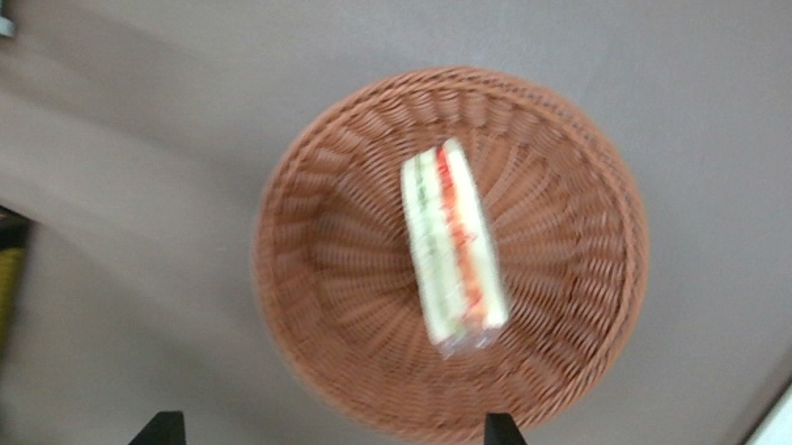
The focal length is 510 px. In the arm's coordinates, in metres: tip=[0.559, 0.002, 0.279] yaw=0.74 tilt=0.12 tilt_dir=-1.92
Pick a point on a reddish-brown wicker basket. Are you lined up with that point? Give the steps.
Reddish-brown wicker basket: at (337, 285)
Spot straight below the gripper: (394, 248)
Offset right in the image: about -0.050 m
Offset up in the image: about -0.034 m
Image right, in the arm's axes = (cos(yaw), sin(yaw)) = (cos(0.74), sin(0.74)) = (0.738, 0.674)
Image up, in the arm's axes = (-sin(yaw), cos(yaw)) = (-0.674, 0.738)
Move = offset right * image right + offset up * image up = -0.050 * (0.738, 0.674) + (-0.034) * (-0.674, 0.738) = (-0.014, -0.059) m
New position = tip + move = (0.559, 0.002) + (-0.014, -0.059) = (0.545, -0.057) m
Distance to move = sqrt((-0.014)^2 + (-0.059)^2) = 0.061 m
Lined up (within 0.02 m)? 0.061 >= 0.02, so no
